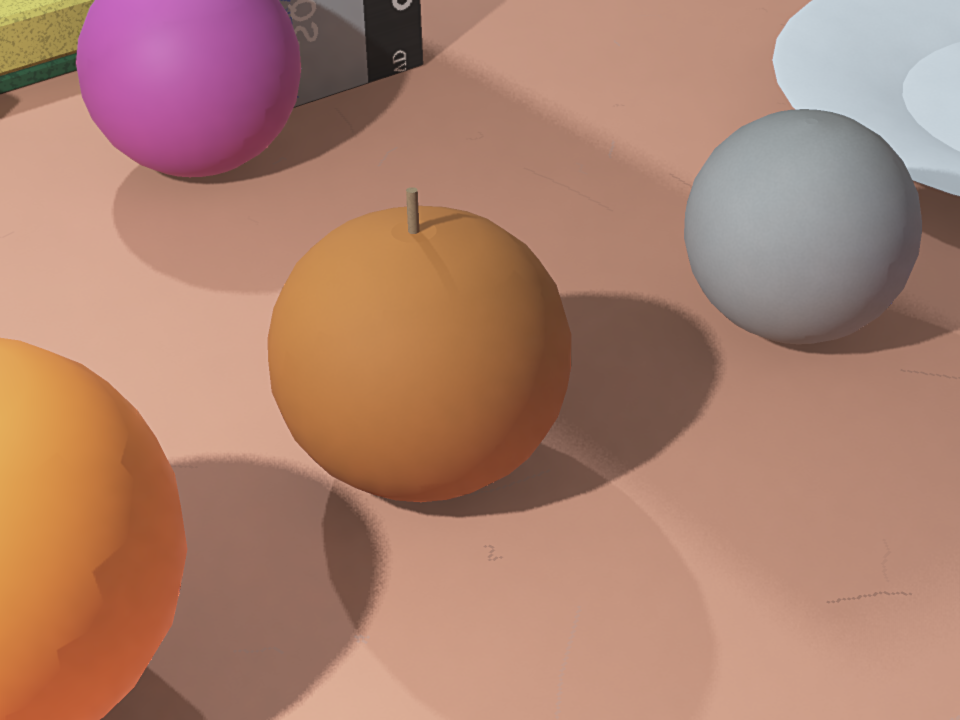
How much farther from the viewer is point (742, 0) than point (766, 211)? Answer in millimetres. Roughly is fine. Number only.
224
Which one is farther, camera-wise: the ball at (803, 226) or point (235, 680)?
ball at (803, 226)
Find the depth of point (177, 634). Answer in millimetres. Roughly is fine. Number only.
367
